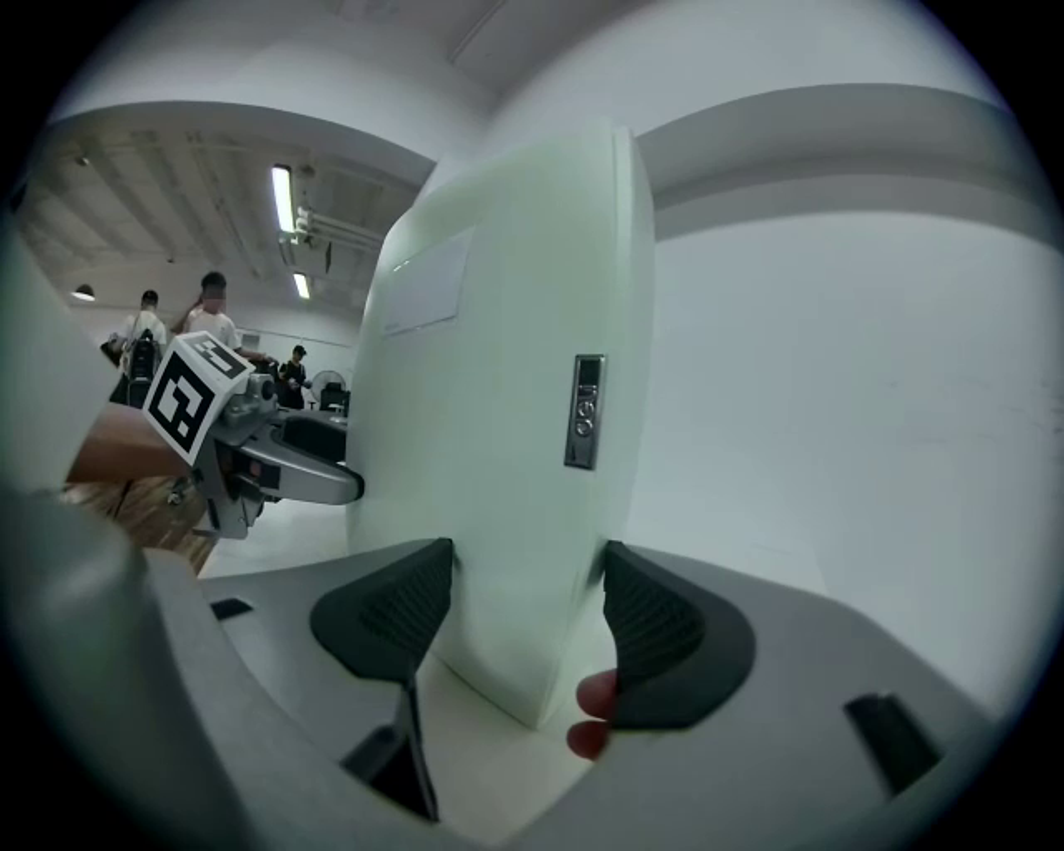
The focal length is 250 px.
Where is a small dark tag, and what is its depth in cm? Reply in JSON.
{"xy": [584, 414], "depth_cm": 7.9}
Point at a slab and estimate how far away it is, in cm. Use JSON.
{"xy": [501, 432], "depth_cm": 9.6}
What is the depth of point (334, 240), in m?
2.494
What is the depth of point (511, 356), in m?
0.096
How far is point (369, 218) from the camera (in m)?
2.448
